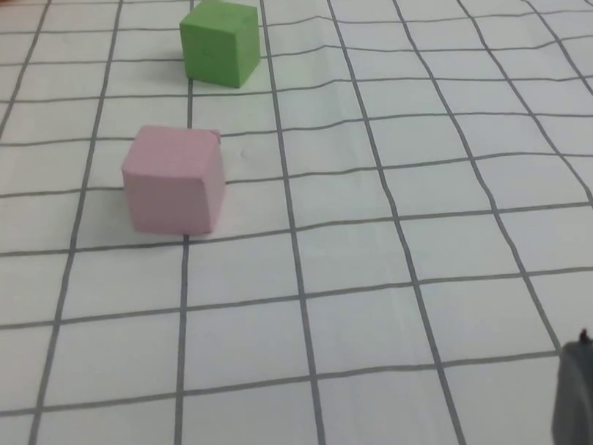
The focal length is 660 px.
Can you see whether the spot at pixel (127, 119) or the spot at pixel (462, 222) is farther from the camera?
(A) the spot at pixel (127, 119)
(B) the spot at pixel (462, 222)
(A) the spot at pixel (127, 119)
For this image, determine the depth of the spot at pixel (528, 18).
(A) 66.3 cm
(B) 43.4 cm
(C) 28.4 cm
(B) 43.4 cm
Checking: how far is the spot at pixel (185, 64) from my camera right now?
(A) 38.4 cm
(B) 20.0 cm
(A) 38.4 cm
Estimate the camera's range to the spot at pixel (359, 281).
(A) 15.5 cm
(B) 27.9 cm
(B) 27.9 cm
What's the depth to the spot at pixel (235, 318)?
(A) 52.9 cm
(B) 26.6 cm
(B) 26.6 cm
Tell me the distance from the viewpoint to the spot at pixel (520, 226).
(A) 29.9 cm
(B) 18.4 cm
(A) 29.9 cm
